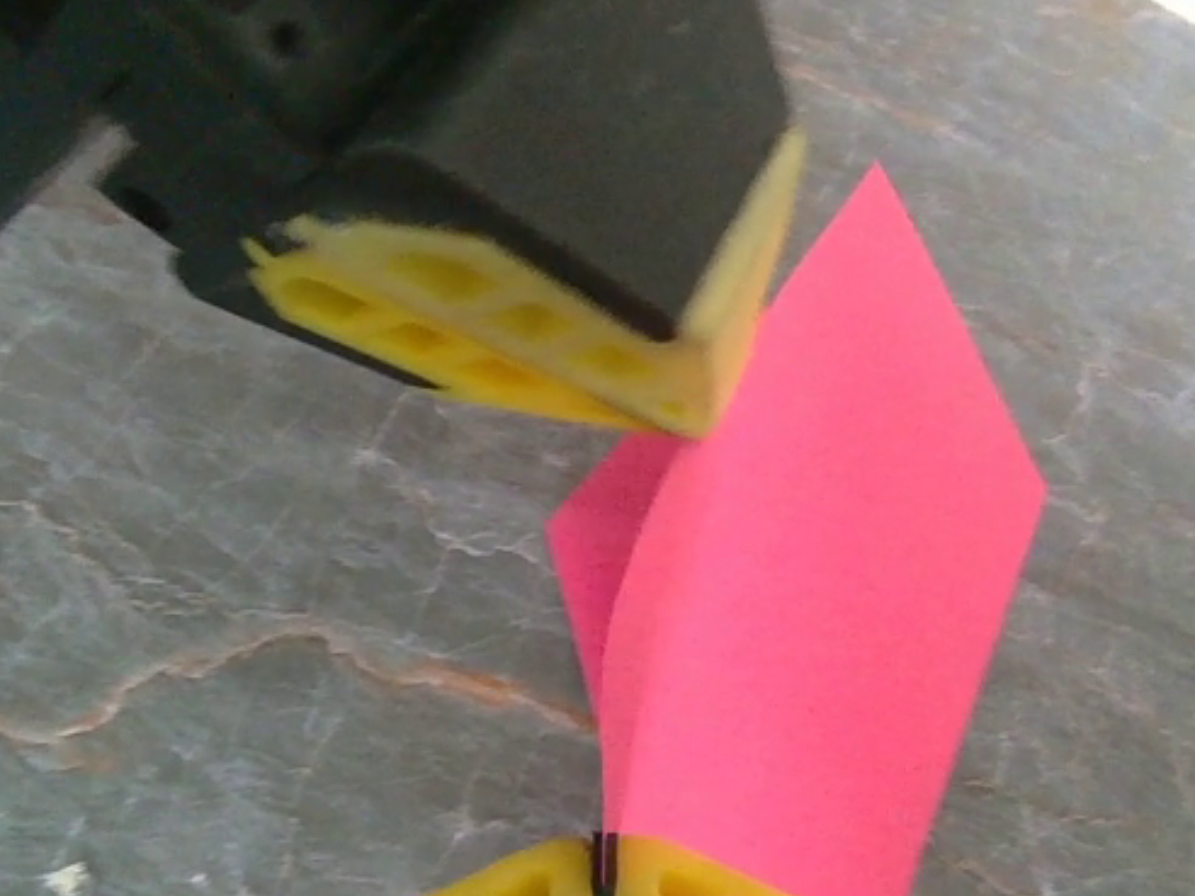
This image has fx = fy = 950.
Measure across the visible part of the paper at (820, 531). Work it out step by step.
Actual size ≈ 9.8 cm
Edge pixels: (611, 459), (1008, 596)
Apparent size = √((1008 - 611)² + (596 - 459)²) = 420 px
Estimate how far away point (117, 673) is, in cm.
15.8
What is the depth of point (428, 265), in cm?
9.6
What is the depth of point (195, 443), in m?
0.187
